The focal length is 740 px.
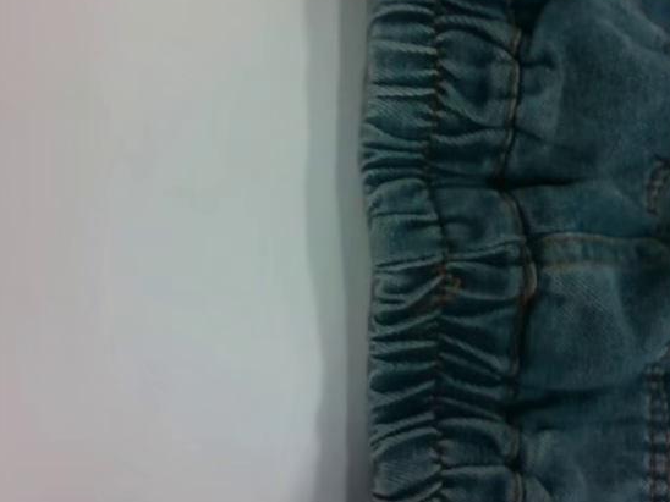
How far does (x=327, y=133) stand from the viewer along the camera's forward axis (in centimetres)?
20.5

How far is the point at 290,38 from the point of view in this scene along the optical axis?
203 millimetres

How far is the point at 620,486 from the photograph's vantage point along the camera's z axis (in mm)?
221

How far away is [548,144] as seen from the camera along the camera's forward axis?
0.227m

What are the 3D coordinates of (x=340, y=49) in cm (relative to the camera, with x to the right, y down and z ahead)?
(0.2, -5.6, 21.0)

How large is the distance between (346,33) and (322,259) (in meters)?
0.065

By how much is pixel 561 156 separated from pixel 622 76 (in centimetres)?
3.1

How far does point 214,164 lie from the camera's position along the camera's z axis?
7.43 inches

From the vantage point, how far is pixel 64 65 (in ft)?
0.572

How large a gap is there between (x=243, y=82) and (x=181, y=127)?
22 mm

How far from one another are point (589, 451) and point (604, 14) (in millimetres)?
134

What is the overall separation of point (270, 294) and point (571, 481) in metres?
0.102

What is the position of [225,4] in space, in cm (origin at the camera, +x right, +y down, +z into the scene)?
(-2.8, -6.4, 19.5)

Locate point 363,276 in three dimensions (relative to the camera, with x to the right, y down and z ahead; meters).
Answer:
(0.008, 0.007, 0.205)

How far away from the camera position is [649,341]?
221 millimetres

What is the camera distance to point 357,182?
8.17 inches

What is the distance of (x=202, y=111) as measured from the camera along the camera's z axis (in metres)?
0.189
